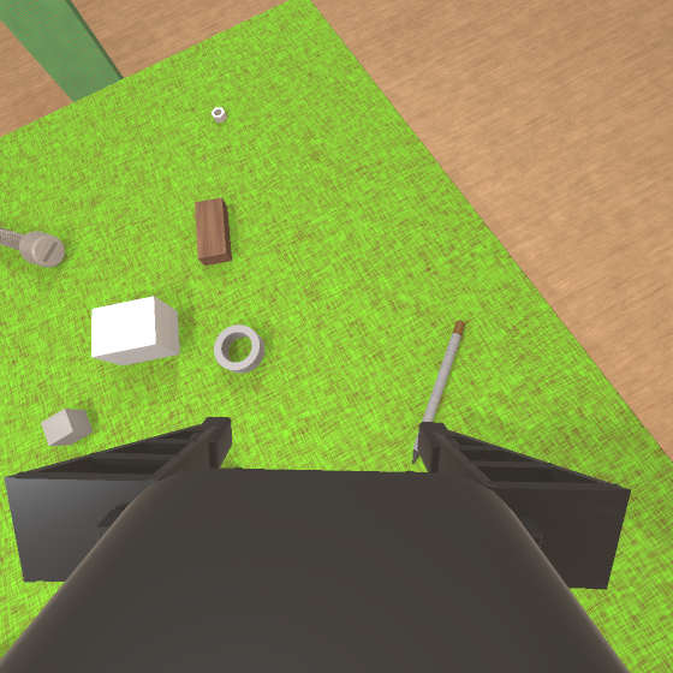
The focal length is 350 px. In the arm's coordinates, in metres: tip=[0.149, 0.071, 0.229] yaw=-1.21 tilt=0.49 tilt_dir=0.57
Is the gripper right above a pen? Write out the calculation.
Pen: pixel (441, 380)
Going straight down, the gripper lands at: (351, 432)
Gap right in the image ≈ 0.088 m
Gap up in the image ≈ 0.051 m
Image right, in the arm's axes = (cos(yaw), sin(yaw)) = (cos(-1.21), sin(-1.21)) = (0.353, -0.936)
Image up, in the arm's axes = (-sin(yaw), cos(yaw)) = (0.936, 0.353)
Move = gap right * image right + gap up * image up = 0.088 * (0.353, -0.936) + 0.051 * (0.936, 0.353) = (0.079, -0.064) m
Target = tip + move = (0.149, 0.071) + (0.079, -0.064) = (0.228, 0.007) m
Distance to move = sqrt(0.079^2 + (-0.064)^2) = 0.102 m
Lined up (within 0.02 m)? 0.102 >= 0.02, so no
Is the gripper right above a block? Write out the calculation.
Block: pixel (135, 332)
Going straight down, the gripper lands at: (351, 432)
Gap right in the image ≈ -0.209 m
Gap up in the image ≈ 0.091 m
Image right, in the arm's axes = (cos(yaw), sin(yaw)) = (cos(-1.21), sin(-1.21)) = (0.353, -0.936)
Image up, in the arm's axes = (-sin(yaw), cos(yaw)) = (0.936, 0.353)
Move = gap right * image right + gap up * image up = -0.209 * (0.353, -0.936) + 0.091 * (0.936, 0.353) = (0.011, 0.228) m
Target = tip + move = (0.149, 0.071) + (0.011, 0.228) = (0.160, 0.299) m
Distance to move = sqrt(0.011^2 + 0.228^2) = 0.228 m
Lined up (within 0.02 m)? 0.228 >= 0.02, so no
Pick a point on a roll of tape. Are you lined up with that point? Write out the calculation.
Roll of tape: pixel (230, 339)
Going straight down, the gripper lands at: (351, 432)
Gap right in the image ≈ -0.128 m
Gap up in the image ≈ 0.093 m
Image right, in the arm's axes = (cos(yaw), sin(yaw)) = (cos(-1.21), sin(-1.21)) = (0.353, -0.936)
Image up, in the arm's axes = (-sin(yaw), cos(yaw)) = (0.936, 0.353)
Move = gap right * image right + gap up * image up = -0.128 * (0.353, -0.936) + 0.093 * (0.936, 0.353) = (0.042, 0.153) m
Target = tip + move = (0.149, 0.071) + (0.042, 0.153) = (0.191, 0.224) m
Distance to move = sqrt(0.042^2 + 0.153^2) = 0.159 m
Lined up (within 0.02 m)? 0.159 >= 0.02, so no
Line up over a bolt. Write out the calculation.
Bolt: pixel (35, 246)
Going straight down, the gripper lands at: (351, 432)
Gap right in the image ≈ -0.351 m
Gap up in the image ≈ 0.193 m
Image right, in the arm's axes = (cos(yaw), sin(yaw)) = (cos(-1.21), sin(-1.21)) = (0.353, -0.936)
Image up, in the arm's axes = (-sin(yaw), cos(yaw)) = (0.936, 0.353)
Move = gap right * image right + gap up * image up = -0.351 * (0.353, -0.936) + 0.193 * (0.936, 0.353) = (0.057, 0.397) m
Target = tip + move = (0.149, 0.071) + (0.057, 0.397) = (0.206, 0.468) m
Distance to move = sqrt(0.057^2 + 0.397^2) = 0.401 m
Lined up to begin with (within 0.02 m)? 0.401 >= 0.02, so no
